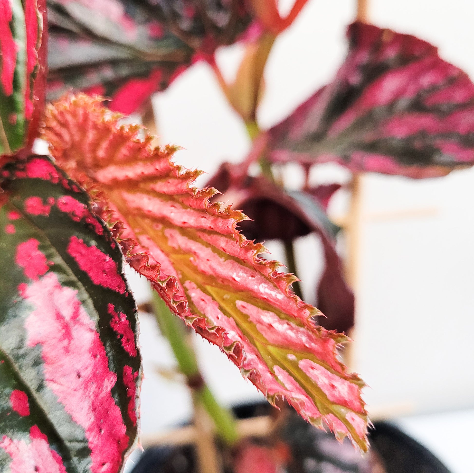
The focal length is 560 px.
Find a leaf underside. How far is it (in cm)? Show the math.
Pixel: (205, 265)
Edge pixels: (58, 103), (365, 447)
Apparent size = sqrt((365 - 58)^2 + (447 - 103)^2) = 461 px
Physical size: about 8.1 cm
Distance from the camera = focal length * physical size / apparent size = 560 * 8.1 / 461 = 9.8 cm
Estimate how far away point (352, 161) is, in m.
0.16
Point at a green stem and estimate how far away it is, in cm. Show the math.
Pixel: (193, 370)
Edge pixels: (153, 292), (234, 444)
Apparent size = sqrt((234 - 153)^2 + (444 - 292)^2) = 172 px
Physical size: about 5.8 cm
Distance from the camera = focal length * physical size / apparent size = 560 * 5.8 / 172 = 18.9 cm
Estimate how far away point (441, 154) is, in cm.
14.9
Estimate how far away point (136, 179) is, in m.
0.11
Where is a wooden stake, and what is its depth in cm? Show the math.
Pixel: (353, 259)
Edge pixels: (351, 370), (356, 174)
Apparent size = sqrt((356 - 351)^2 + (370 - 174)^2) = 196 px
Physical size: about 8.1 cm
Distance from the camera = focal length * physical size / apparent size = 560 * 8.1 / 196 = 23.1 cm
